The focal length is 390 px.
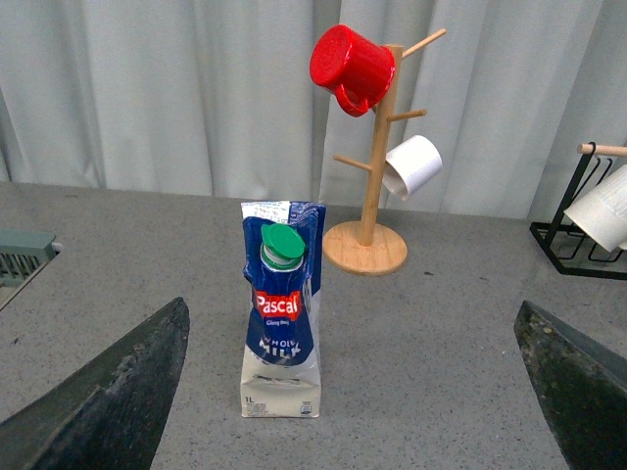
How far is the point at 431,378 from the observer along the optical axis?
41.7 centimetres

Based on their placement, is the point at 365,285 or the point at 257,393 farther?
the point at 365,285

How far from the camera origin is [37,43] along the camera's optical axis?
60.3cm

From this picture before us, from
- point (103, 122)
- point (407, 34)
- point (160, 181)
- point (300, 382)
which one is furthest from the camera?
point (160, 181)

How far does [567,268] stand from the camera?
0.587 metres

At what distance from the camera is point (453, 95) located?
1.961ft

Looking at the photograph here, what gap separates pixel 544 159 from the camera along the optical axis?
25.83 inches

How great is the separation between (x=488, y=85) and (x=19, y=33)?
0.723 m

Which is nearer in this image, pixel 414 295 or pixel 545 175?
pixel 414 295

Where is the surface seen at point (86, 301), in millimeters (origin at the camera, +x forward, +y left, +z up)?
(484, 282, -75)

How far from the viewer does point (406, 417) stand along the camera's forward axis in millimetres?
377

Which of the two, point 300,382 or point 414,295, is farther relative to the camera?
point 414,295

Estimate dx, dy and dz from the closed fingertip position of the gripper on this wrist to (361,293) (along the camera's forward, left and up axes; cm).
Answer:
(42.5, -5.5, -5.2)

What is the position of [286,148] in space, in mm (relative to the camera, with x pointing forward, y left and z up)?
(668, 45, 158)

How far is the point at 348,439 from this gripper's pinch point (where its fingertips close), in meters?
0.302

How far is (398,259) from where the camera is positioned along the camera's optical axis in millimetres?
574

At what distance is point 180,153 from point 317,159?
242 mm

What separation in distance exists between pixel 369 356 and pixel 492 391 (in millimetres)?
131

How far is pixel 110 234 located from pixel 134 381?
0.606 meters

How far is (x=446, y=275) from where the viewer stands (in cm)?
56.8

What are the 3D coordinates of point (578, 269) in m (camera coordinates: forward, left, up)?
(0.587, -0.401, -0.043)

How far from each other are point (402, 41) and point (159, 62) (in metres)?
0.373

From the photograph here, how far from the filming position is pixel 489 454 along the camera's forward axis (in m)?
0.351

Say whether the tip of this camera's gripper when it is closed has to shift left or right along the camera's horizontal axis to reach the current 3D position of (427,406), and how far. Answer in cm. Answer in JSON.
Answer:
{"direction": "right", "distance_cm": 10.4}

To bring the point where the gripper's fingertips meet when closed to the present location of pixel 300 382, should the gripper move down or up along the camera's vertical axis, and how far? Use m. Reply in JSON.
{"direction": "down", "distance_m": 0.102}

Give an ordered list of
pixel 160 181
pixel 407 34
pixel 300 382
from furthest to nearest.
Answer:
pixel 160 181, pixel 407 34, pixel 300 382

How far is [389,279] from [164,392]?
489 millimetres
